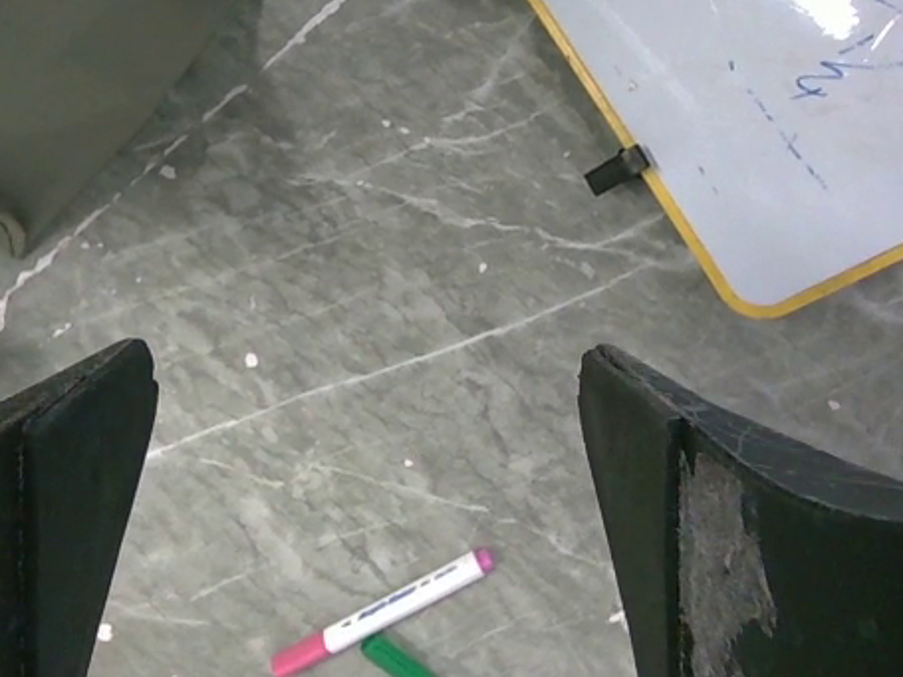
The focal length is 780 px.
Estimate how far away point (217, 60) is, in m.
0.431
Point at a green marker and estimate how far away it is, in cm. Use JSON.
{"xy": [384, 654], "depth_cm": 38.4}
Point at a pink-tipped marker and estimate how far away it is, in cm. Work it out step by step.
Location: (475, 564)
Edges: (272, 671), (492, 556)
Apparent size = √((492 - 272)² + (671 - 556)²) = 248 px
Physical size ≈ 12.4 cm
Depth = focal length × physical size / apparent size = 780 × 12.4 / 248 = 39.0 cm
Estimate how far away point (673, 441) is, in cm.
10.5
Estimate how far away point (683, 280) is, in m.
0.405
